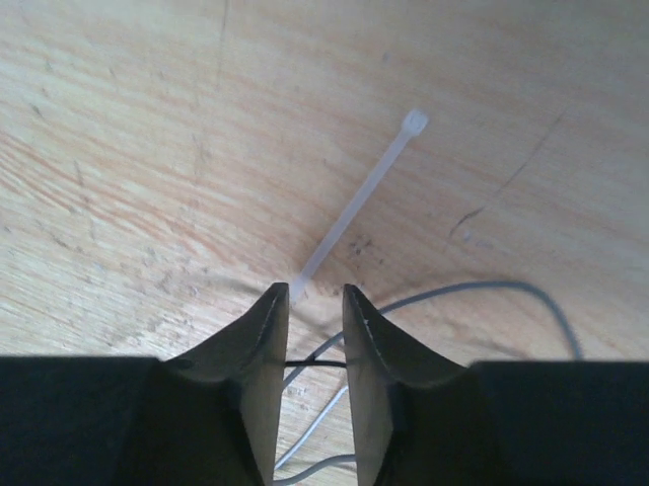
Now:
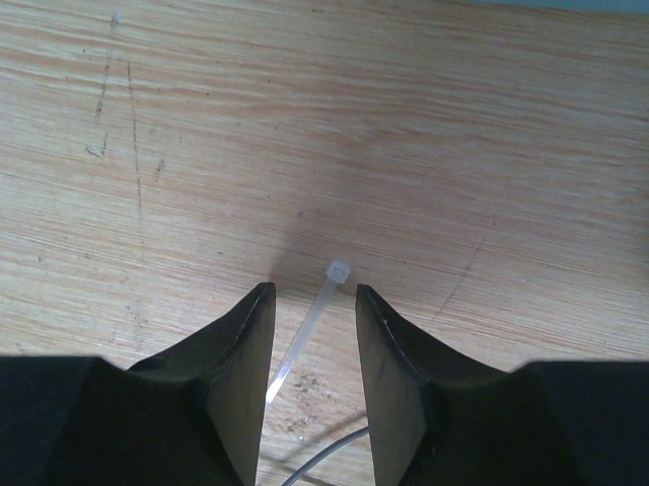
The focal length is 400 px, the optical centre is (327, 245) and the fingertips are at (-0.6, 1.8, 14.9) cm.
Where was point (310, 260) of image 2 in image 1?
[387, 107]
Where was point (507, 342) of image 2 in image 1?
[571, 225]
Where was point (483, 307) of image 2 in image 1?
[552, 183]
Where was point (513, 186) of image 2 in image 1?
[604, 53]
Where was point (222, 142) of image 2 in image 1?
out of view
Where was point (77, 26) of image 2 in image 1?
out of view
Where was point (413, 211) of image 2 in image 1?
[498, 68]
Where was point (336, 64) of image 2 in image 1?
out of view
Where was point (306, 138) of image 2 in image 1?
out of view
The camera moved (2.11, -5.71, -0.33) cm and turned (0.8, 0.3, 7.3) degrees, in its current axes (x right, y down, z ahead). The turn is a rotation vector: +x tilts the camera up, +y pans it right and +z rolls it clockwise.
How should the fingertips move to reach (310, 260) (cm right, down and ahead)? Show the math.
In image 1: (387, 107)
Lens distortion: small
Corrected for the turn = (387, 107) rotated by (-0.8, -0.3, -7.3) degrees = (367, 107)
Parallax in y = 107 − 260 = -153 px
Pixels from centre = 107 − 245 = -138 px
Depth = (focal length × move down − pixels from centre × move ahead) / parallax = (400 × (-5.71) − (-138) × (-0.33)) / (-153) = (-2284 − 45.54) / (-153) = -2329.54 / (-153) = 15.2 cm
Right of the camera = (x − centre x) × depth / focal length = (310 − 327) × 15.2 / 400 = -0.6 cm
Down from the camera = (y − centre y) × depth / focal length = (260 − 245) × 15.2 / 400 = 0.6 cm
From the fingertips = (right, down, depth) − fingertips = (-0.6, 0.6, 15.2) − (-0.6, 1.8, 14.9) = (0.0, -1.2, 0.3) cm
Between the fingers? maybe
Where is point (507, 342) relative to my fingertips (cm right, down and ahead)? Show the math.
In image 1: (571, 225)
Lens distortion: small
Corrected for the turn = (571, 225) rotated by (-0.8, -0.3, -7.3) degrees = (564, 200)
Parallax in y = 200 − 342 = -142 px
Pixels from centre = 200 − 245 = -45 px
Depth = (focal length × move down − pixels from centre × move ahead) / parallax = (400 × (-5.71) − (-45) × (-0.33)) / (-142) = (-2284 − 14.85) / (-142) = -2298.85 / (-142) = 16.2 cm
Right of the camera = (x − centre x) × depth / focal length = (507 − 327) × 16.2 / 400 = 7.3 cm
Down from the camera = (y − centre y) × depth / focal length = (342 − 245) × 16.2 / 400 = 3.9 cm
From the fingertips = (right, down, depth) − fingertips = (7.3, 3.9, 16.2) − (-0.6, 1.8, 14.9) = (7.9, 2.1, 1.3) cm
Between the fingers? no
